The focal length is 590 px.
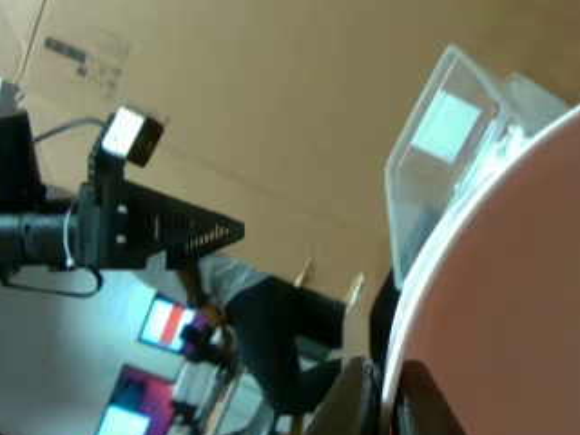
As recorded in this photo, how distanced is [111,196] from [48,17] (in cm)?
71.7

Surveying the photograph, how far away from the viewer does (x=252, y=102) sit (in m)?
1.05

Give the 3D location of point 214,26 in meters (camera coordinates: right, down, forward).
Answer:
(-0.125, -0.325, 1.009)

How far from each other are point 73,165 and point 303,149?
416mm

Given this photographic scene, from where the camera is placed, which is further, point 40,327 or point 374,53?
point 40,327

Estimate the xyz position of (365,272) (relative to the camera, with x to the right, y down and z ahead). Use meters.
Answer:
(0.145, 0.103, 1.112)

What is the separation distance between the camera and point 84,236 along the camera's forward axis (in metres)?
0.47

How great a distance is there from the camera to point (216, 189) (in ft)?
3.65

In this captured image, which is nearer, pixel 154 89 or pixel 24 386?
pixel 154 89

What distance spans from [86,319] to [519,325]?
3.87 metres

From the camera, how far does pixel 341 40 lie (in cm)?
99.0

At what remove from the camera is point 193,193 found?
1.12m

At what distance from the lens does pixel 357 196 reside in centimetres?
108.9

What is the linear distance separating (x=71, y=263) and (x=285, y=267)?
69.6 cm

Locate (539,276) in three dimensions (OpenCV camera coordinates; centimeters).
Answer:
(5.6, 1.4, 12.7)

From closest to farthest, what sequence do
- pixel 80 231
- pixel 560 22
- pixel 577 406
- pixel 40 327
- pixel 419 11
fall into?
pixel 577 406 → pixel 80 231 → pixel 560 22 → pixel 419 11 → pixel 40 327

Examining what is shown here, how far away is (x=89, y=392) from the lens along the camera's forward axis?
12.783 feet

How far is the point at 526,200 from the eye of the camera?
0.12 m

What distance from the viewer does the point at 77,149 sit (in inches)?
43.88

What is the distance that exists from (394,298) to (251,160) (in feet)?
1.32

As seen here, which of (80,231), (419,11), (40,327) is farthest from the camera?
(40,327)

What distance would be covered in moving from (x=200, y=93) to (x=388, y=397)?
101.3cm
